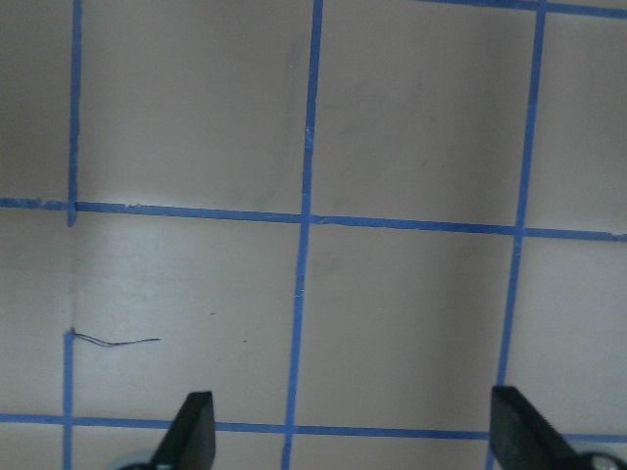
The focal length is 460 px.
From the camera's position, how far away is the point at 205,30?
0.468 meters

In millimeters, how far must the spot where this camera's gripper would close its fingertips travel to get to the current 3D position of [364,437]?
404

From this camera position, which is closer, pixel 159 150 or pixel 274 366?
pixel 159 150

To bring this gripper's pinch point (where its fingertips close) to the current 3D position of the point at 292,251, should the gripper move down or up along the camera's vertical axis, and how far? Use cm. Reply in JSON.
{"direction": "up", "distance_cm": 4.0}

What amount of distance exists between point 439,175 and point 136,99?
0.329 metres

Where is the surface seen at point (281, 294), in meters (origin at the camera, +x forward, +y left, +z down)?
(0.501, 0.037, 0.065)

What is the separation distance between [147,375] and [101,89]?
0.309 metres

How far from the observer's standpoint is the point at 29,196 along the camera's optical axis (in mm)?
477

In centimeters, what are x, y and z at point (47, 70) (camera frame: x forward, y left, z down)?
(46.5, 27.5, -16.9)

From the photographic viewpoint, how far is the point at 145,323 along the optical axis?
49.7cm

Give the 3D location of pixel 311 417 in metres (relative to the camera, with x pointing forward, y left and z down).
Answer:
(0.517, 0.005, 0.207)

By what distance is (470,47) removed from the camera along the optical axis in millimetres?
482

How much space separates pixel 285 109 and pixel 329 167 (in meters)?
0.077

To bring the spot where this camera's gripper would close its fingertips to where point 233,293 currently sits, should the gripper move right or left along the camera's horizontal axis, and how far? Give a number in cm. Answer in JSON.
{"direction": "left", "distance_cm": 10.1}

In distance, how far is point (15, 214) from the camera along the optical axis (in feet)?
1.570

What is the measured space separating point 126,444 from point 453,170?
18.63 inches

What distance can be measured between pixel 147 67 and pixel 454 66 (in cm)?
32.0

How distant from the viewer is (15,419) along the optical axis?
0.502 m

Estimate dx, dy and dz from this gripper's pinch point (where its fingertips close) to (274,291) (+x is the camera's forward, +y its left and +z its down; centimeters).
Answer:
(34.0, 5.6, 0.4)

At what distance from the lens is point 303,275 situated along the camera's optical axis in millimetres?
500

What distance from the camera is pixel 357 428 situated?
52.1 cm

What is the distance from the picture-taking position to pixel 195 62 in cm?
47.1

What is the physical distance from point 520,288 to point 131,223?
0.433m

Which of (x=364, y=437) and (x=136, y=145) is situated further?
(x=364, y=437)

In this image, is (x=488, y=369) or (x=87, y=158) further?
(x=488, y=369)
